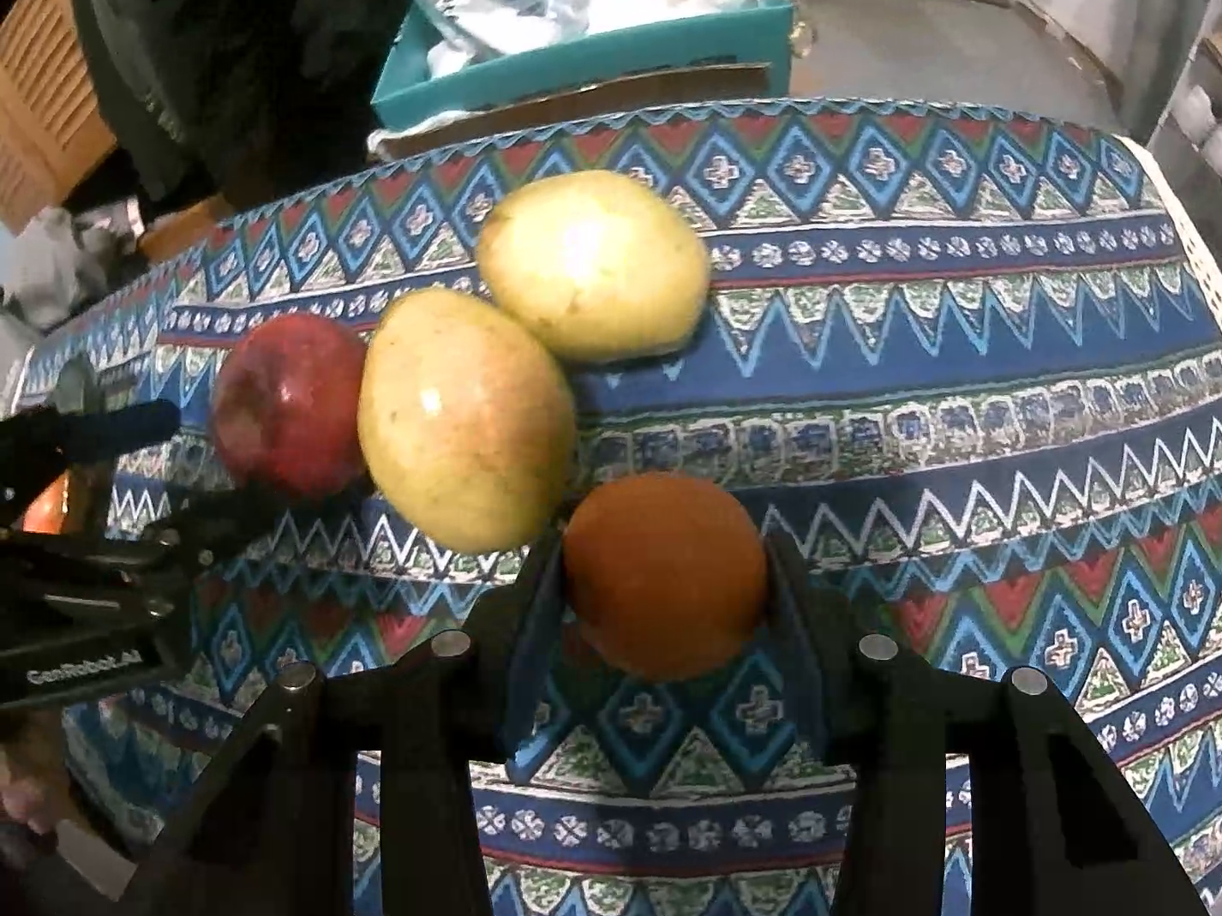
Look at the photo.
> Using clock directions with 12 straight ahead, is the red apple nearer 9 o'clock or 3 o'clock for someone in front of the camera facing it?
3 o'clock
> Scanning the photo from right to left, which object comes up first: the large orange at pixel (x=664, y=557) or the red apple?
the large orange
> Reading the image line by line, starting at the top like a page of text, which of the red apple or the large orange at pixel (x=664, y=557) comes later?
the large orange
